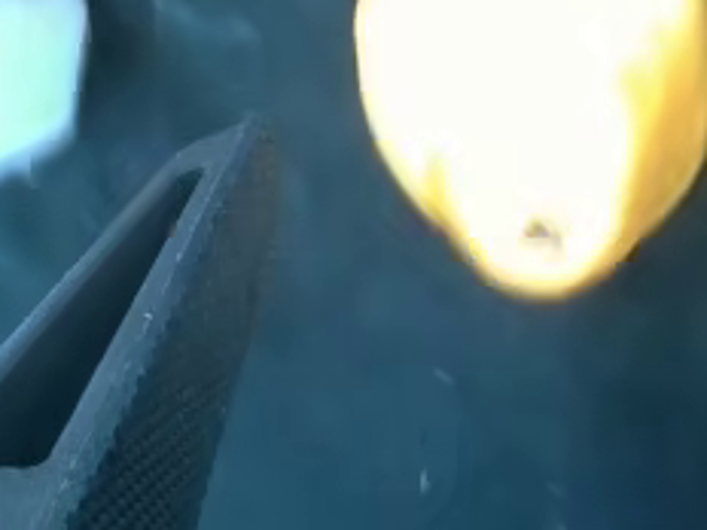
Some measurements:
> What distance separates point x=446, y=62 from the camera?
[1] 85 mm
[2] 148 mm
[2] 148 mm
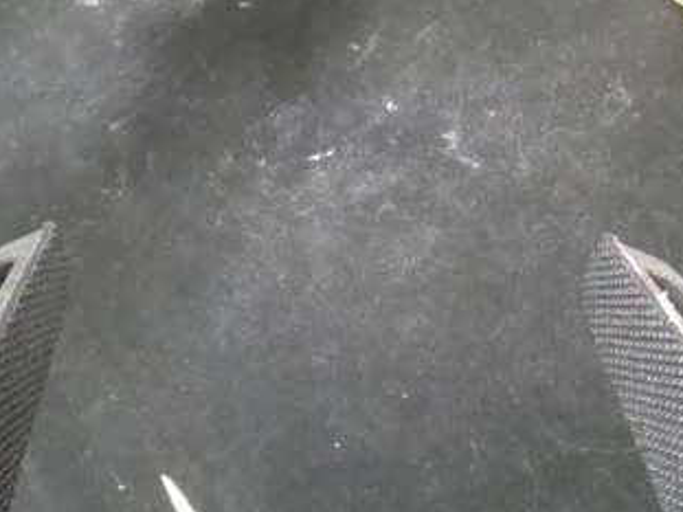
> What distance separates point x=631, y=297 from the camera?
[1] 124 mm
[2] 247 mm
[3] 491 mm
[1] 124 mm
